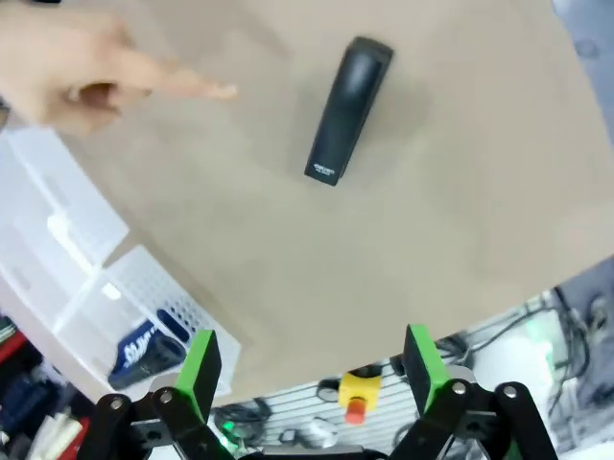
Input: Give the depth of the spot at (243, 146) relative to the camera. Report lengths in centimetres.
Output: 31.1 cm
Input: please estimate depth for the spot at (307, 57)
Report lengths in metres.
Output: 0.259 m
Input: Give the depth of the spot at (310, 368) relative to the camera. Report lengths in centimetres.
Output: 45.3 cm
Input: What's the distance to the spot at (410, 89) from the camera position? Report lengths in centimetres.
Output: 25.4 cm
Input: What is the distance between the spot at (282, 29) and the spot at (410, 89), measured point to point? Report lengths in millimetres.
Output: 115 mm
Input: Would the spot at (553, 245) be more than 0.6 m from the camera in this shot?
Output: no
